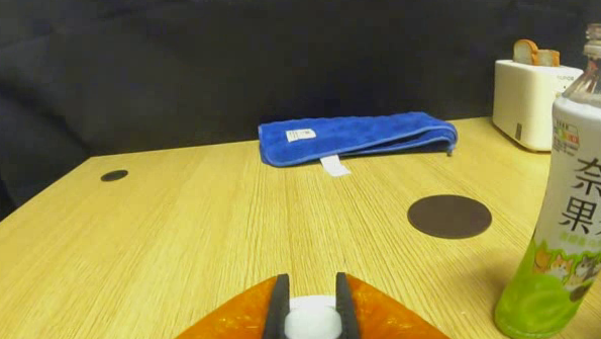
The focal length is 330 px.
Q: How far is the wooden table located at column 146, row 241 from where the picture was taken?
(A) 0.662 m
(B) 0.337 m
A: B
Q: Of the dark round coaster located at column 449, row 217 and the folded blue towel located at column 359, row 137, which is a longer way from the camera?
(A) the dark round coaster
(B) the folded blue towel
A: B
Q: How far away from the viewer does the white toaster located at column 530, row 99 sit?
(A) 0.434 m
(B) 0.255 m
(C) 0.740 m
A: A
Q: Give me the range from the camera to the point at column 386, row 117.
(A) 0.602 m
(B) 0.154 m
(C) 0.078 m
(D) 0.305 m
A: A
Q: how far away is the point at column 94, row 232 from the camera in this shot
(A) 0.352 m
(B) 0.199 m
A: A
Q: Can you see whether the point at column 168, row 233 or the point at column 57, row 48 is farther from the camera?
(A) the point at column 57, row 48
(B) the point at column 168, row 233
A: A
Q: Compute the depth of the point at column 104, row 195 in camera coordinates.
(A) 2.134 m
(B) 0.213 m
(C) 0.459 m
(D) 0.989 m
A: C
